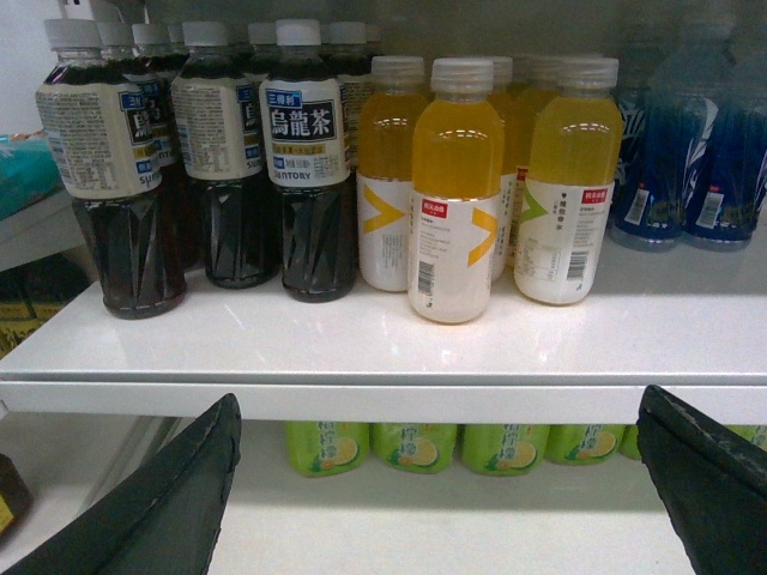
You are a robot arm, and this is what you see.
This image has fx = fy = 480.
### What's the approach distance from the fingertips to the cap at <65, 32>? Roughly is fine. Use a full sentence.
Along the tool axis, the cap at <65, 32> sits beyond the tool tip by 0.27 m.

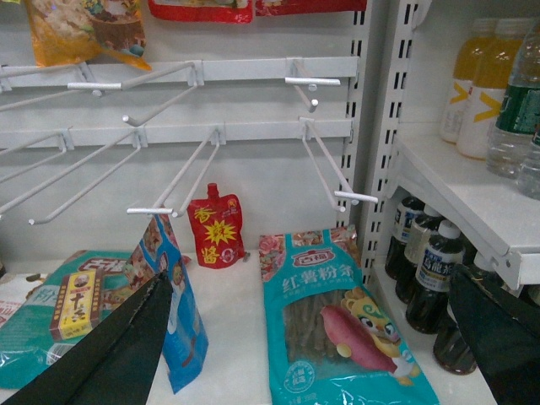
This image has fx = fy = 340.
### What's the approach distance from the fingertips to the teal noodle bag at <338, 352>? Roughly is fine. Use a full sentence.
Along the tool axis, the teal noodle bag at <338, 352> sits beyond the tool tip by 0.21 m.

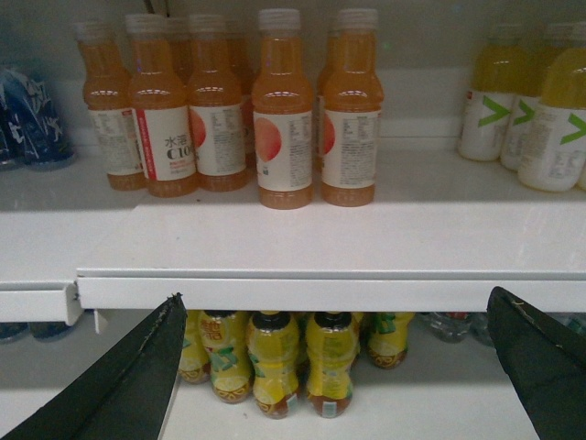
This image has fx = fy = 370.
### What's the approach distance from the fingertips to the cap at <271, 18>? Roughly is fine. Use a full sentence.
Along the tool axis, the cap at <271, 18> sits beyond the tool tip by 0.31 m.

